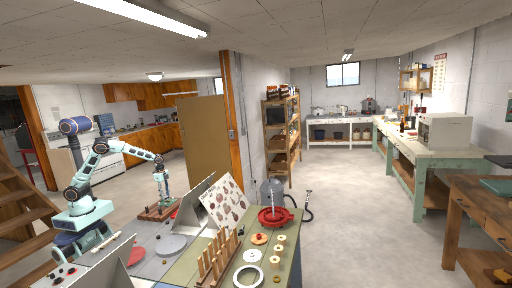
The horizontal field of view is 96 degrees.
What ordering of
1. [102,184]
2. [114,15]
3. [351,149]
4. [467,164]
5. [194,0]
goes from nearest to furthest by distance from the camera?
[194,0], [114,15], [467,164], [102,184], [351,149]

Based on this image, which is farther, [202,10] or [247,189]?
[247,189]

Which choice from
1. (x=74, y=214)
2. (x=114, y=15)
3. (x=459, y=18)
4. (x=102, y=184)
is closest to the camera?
(x=114, y=15)

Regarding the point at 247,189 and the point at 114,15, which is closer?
the point at 114,15

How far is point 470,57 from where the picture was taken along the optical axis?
2716mm

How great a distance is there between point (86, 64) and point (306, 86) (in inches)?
196.81

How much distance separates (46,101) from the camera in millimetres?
4649

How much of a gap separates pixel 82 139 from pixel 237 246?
17.938 ft

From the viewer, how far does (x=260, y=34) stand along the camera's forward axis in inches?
77.94

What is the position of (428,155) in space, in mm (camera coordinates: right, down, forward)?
(1853, 124, 2484)

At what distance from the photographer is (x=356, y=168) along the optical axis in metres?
4.563

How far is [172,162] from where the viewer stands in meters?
6.125

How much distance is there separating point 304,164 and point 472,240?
2973 millimetres

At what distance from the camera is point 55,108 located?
4.798 meters

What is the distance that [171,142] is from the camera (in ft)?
23.944

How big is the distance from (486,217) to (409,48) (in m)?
3.712

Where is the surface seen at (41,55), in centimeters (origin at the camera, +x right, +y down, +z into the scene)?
(-187.0, -77.1, 201.5)

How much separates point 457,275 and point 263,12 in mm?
2629

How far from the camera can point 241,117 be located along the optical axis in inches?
113.63

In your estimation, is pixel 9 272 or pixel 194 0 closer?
pixel 194 0

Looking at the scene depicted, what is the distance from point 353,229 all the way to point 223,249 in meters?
2.125

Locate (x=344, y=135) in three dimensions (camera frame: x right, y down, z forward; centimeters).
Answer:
(243.4, -23.4, 636.0)

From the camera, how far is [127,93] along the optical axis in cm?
609.2
